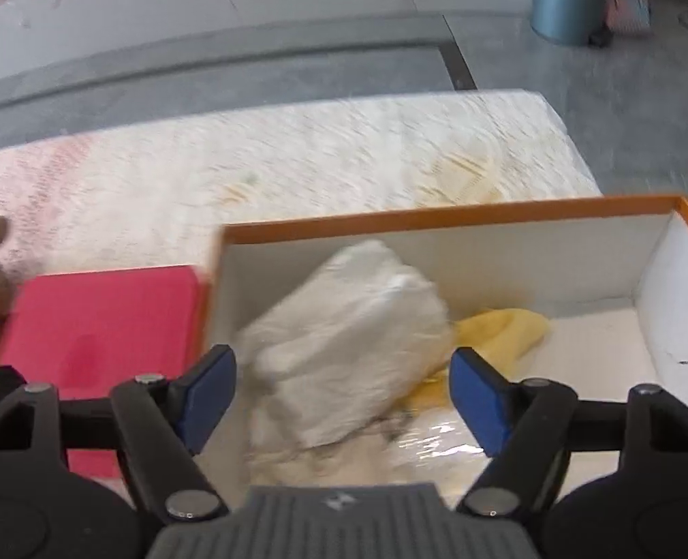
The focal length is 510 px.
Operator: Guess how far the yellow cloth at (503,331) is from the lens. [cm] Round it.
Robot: 32 centimetres
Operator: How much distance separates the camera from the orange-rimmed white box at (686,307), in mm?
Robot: 276 millimetres
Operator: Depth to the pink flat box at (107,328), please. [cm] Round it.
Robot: 24 centimetres
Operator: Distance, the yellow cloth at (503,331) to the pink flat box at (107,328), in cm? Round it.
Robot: 23 centimetres
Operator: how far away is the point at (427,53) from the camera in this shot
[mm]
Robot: 1396 millimetres
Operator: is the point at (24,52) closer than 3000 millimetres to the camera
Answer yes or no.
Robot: yes
